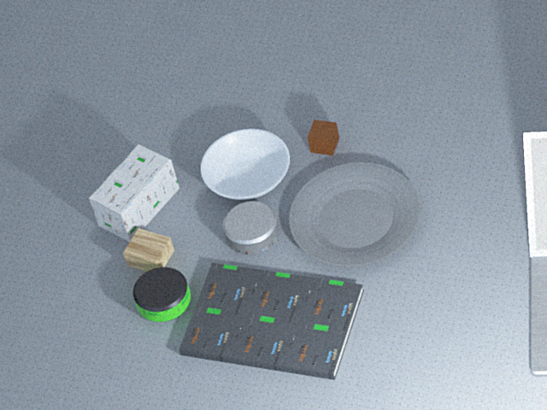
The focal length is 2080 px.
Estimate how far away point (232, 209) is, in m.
3.25
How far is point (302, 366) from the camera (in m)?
3.06
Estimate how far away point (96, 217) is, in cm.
329.4
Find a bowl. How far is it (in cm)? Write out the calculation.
Pixel: (245, 164)
Edge pixels: (201, 164), (288, 164)
Apparent size = 288 - 201 = 87 px
Actual size ~ 14.0 cm
Distance from the camera = focal length * actual size / apparent size = 2080 * 14.0 / 87 = 334.7 cm
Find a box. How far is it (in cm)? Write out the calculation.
Pixel: (134, 192)
Edge pixels: (102, 227), (167, 158)
Apparent size = sqrt((167 - 102)**2 + (227 - 158)**2) = 95 px
Actual size ~ 15.1 cm
Distance from the camera = focal length * actual size / apparent size = 2080 * 15.1 / 95 = 330.6 cm
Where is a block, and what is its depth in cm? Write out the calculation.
Pixel: (148, 250)
Edge pixels: (128, 245), (169, 257)
Apparent size = sqrt((169 - 128)**2 + (257 - 245)**2) = 43 px
Actual size ~ 6.6 cm
Distance from the camera = focal length * actual size / apparent size = 2080 * 6.6 / 43 = 319.3 cm
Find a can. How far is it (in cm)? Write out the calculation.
Pixel: (250, 227)
Edge pixels: (224, 235), (277, 220)
Apparent size = sqrt((277 - 224)**2 + (235 - 220)**2) = 55 px
Actual size ~ 8.5 cm
Distance from the camera = focal length * actual size / apparent size = 2080 * 8.5 / 55 = 321.5 cm
